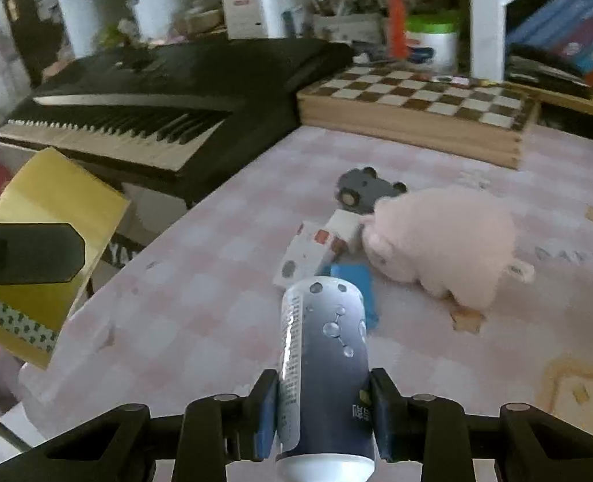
> I need to know which is nearer the camera, pixel <12, 256> or pixel <14, 139>.
pixel <12, 256>
> Give me the range from the camera to pixel <34, 30>. Use millimetres. A rough figure will do. Number only.
1667
> Judge whether pixel <171, 162> lies more than 1200 mm away from the camera. Yes or no?
no
> Find the depth of pixel <245, 218>. Use millimetres. A rough figure will do. Number only.
420
> Given pixel <251, 95> and pixel <591, 427>, return the one farther from the camera.
pixel <251, 95>
> Roughly how far is pixel <12, 256> from pixel <171, 162> in the actual scene? Use millimetres. A rough figure will do. Number only.
435
